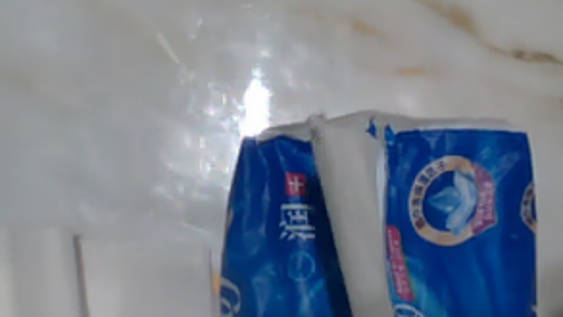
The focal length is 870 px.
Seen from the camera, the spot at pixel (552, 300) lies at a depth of 33.3 cm.
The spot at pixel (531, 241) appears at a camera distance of 30.1 cm.
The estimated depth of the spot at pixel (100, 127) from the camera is 33.1 cm.
